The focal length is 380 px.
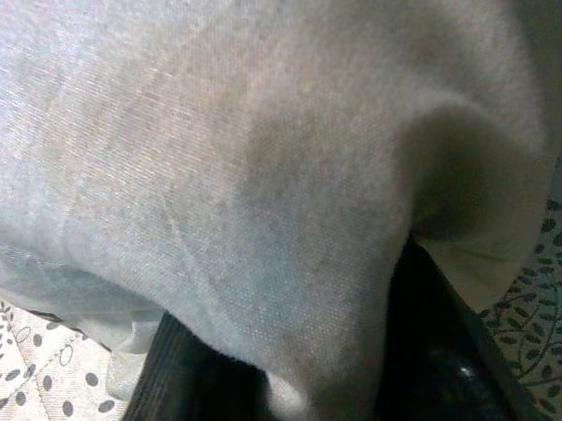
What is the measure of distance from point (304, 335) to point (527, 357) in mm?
125

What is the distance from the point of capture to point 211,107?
5.4 cm

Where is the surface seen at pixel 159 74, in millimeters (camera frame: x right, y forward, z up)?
(-18, 56, 20)

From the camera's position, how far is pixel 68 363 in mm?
202

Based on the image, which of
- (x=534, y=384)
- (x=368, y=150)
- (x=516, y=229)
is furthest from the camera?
(x=534, y=384)

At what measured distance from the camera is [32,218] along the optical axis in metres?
0.06

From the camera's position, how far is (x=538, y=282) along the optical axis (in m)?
0.15

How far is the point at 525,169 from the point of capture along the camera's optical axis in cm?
6.8

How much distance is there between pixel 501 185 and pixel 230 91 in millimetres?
50

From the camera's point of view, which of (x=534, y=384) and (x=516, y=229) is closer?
(x=516, y=229)

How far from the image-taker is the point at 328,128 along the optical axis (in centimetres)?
5.3

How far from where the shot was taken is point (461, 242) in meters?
0.08

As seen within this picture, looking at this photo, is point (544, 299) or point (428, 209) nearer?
point (428, 209)

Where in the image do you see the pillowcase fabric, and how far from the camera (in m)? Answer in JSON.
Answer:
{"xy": [220, 198], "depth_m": 0.053}

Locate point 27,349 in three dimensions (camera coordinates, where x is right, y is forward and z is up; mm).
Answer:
(-143, 214, -78)

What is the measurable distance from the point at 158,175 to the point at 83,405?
18.5 centimetres

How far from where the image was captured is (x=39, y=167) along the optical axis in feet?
0.20
